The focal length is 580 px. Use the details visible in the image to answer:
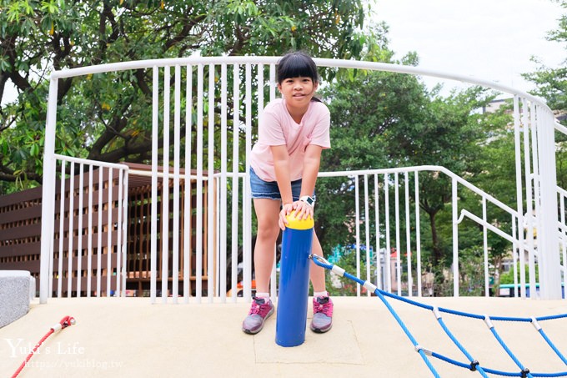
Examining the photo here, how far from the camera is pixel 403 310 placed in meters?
2.50

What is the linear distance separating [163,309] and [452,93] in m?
15.0

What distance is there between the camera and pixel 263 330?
2238mm

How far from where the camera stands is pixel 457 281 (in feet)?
11.6

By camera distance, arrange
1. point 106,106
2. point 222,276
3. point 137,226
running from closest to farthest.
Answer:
point 222,276, point 137,226, point 106,106

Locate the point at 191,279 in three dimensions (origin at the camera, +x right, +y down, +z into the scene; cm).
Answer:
(-96, 94, 604)

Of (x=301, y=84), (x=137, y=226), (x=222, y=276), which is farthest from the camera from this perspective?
(x=137, y=226)

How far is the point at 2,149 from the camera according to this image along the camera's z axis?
6184 mm

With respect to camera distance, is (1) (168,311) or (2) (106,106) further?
(2) (106,106)

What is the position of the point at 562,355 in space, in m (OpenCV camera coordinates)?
(1.01, 0.60, 2.12)

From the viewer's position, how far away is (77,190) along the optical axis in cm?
574

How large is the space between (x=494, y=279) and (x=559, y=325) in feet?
47.6

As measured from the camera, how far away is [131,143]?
8.69m

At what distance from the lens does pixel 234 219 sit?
2418mm

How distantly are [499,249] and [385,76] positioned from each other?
6.14 metres

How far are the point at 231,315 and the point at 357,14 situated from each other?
5.63 m

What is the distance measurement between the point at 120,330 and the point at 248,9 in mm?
4751

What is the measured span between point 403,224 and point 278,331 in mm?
12041

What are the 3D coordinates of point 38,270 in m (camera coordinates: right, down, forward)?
(-2.64, 0.88, 6.30)

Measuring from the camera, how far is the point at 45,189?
2660mm

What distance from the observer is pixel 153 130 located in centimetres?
252

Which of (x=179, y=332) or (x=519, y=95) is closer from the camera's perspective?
(x=179, y=332)

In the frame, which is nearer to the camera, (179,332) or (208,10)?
(179,332)
